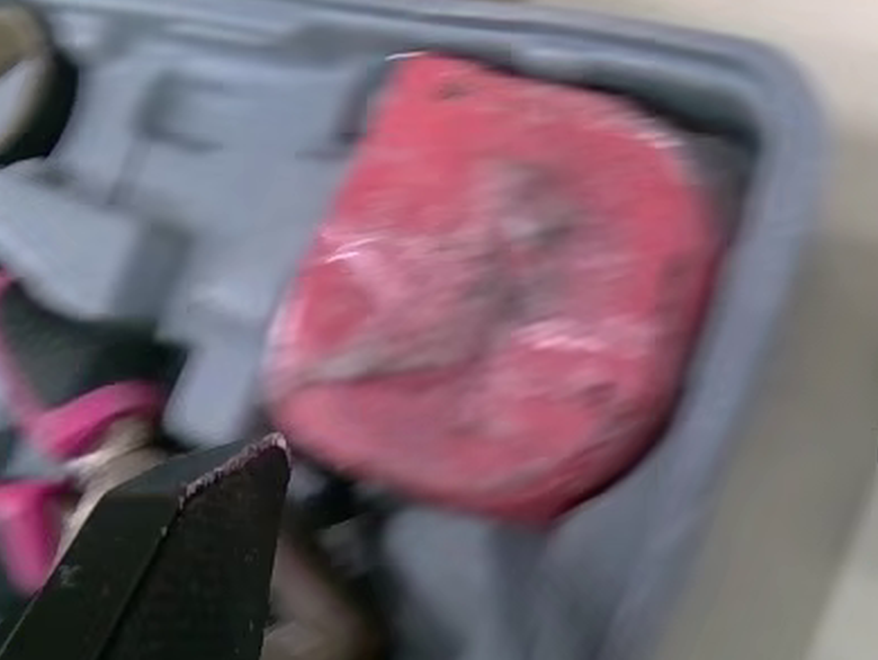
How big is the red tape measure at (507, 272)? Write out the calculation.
Real span ≈ 5.6 cm
Edge pixels: (423, 498), (577, 89)
Span in pixels = √((577 − 423)² + (498 − 89)²) = 437 px
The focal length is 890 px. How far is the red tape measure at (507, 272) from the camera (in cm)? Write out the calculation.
Distance = focal length × real span / span in pixels = 890 × 5.6 / 437 = 11.4 cm
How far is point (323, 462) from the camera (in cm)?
12.6
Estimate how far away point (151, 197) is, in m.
0.154
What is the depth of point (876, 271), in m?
0.105
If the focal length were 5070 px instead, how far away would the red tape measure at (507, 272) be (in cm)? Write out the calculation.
Distance = focal length × real span / span in pixels = 5070 × 5.6 / 437 = 65.0 cm
